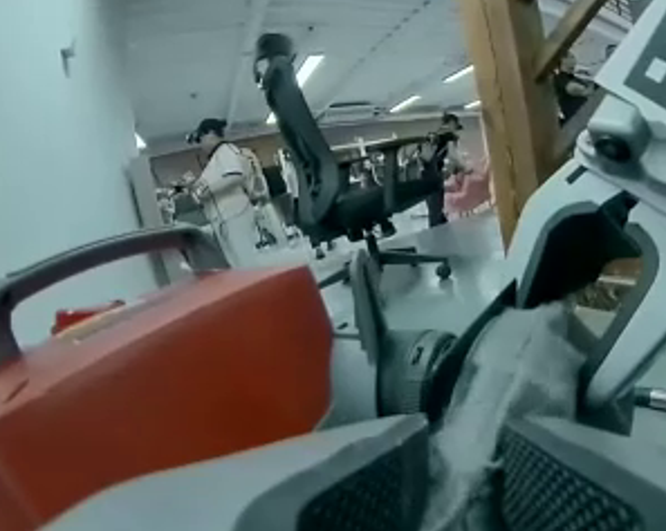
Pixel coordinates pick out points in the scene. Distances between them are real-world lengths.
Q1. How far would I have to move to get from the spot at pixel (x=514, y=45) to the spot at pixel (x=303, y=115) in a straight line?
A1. Around 786 mm.

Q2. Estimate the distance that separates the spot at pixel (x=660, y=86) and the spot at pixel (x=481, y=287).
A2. Around 1206 mm.

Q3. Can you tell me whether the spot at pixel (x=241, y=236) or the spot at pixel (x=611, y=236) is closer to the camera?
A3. The spot at pixel (x=611, y=236).

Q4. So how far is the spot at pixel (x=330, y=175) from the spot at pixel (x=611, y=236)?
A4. Around 1143 mm.

